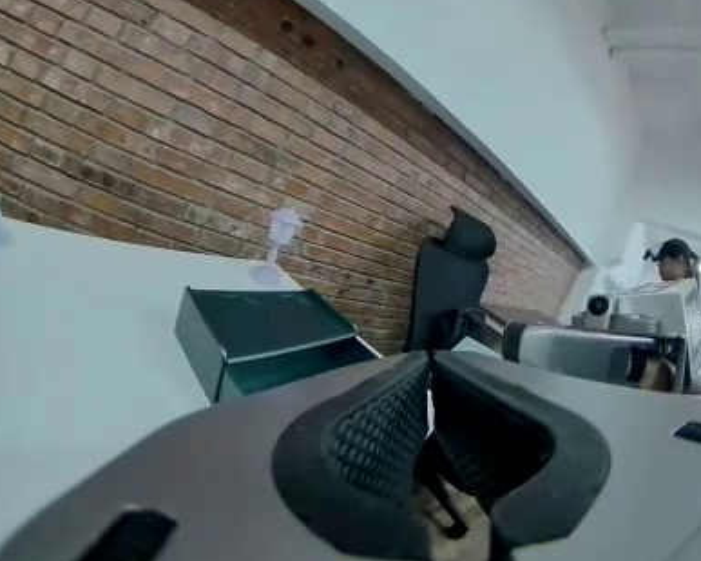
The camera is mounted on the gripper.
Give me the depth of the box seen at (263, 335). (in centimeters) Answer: 38.0
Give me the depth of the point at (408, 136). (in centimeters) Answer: 85.4
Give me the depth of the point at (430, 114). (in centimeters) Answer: 84.0
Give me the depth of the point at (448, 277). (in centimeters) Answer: 94.9
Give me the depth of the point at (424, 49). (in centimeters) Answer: 59.6
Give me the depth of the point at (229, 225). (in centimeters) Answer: 78.4
